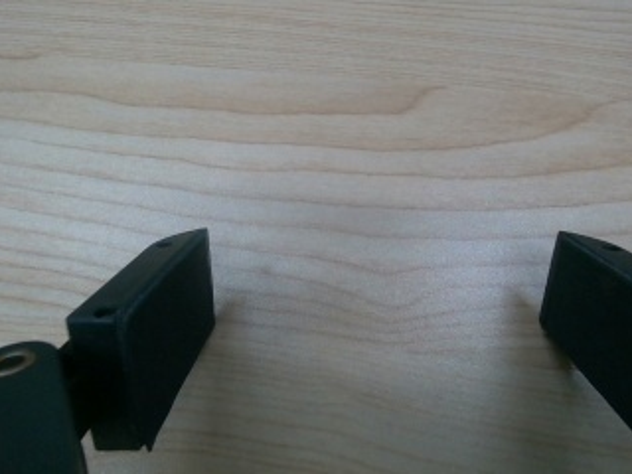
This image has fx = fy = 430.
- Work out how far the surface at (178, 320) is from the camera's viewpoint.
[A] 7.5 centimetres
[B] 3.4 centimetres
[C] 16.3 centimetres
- [A]
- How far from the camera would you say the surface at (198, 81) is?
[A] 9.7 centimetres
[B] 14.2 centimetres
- [B]
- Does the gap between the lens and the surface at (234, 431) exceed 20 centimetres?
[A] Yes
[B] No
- [B]
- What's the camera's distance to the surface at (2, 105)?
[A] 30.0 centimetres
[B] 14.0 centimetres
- [B]
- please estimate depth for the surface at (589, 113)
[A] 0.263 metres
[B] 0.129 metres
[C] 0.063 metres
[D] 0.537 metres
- [B]
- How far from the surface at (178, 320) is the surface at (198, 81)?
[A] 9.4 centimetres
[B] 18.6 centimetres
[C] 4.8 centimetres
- [A]
